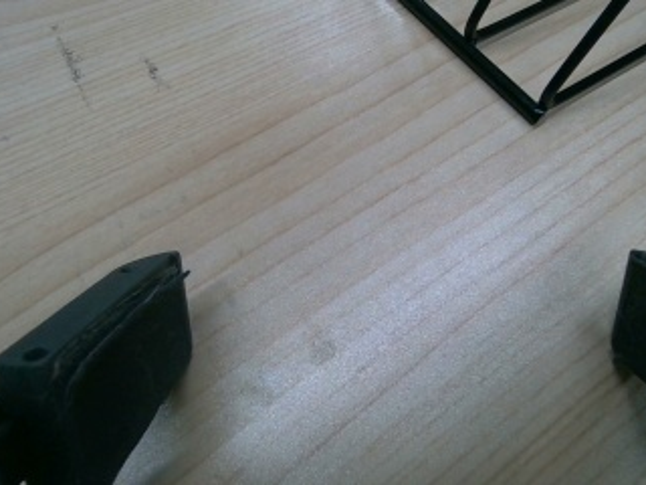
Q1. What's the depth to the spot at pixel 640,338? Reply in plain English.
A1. The spot at pixel 640,338 is at a depth of 78 millimeters.

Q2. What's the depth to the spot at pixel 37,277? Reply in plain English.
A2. The spot at pixel 37,277 is at a depth of 116 millimeters.

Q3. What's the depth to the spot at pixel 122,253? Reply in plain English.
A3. The spot at pixel 122,253 is at a depth of 117 millimeters.

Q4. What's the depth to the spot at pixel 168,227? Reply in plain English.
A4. The spot at pixel 168,227 is at a depth of 120 millimeters.

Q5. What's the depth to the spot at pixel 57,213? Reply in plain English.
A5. The spot at pixel 57,213 is at a depth of 123 millimeters.

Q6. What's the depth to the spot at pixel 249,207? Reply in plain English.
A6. The spot at pixel 249,207 is at a depth of 121 millimeters.

